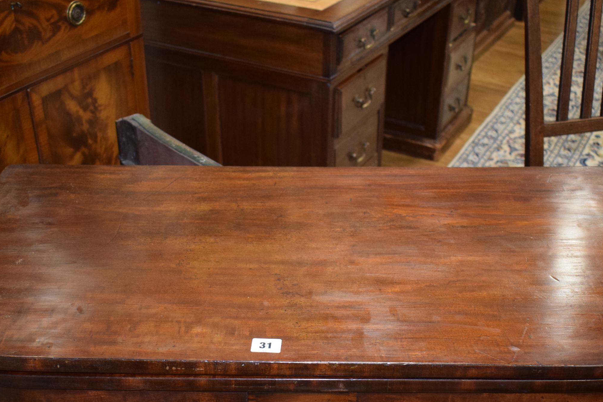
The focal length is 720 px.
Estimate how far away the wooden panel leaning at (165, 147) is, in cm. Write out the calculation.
Opposite edges: (121, 163), (221, 164)
Real size ~ 23.4 cm
Size in the image = sqrt((221 - 121)**2 + (164 - 163)**2) = 100 px
Distance from the camera = focal length * real size / size in the image = 720 * 23.4 / 100 = 168.5 cm
